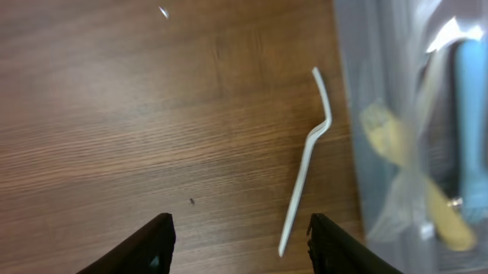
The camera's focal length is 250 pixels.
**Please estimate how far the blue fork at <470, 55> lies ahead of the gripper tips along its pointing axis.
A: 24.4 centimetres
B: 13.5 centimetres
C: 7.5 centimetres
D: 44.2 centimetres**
B

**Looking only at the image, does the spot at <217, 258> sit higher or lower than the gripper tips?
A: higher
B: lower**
B

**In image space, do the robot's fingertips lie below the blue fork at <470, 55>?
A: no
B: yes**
B

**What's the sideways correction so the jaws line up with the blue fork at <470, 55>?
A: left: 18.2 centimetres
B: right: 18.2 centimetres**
B

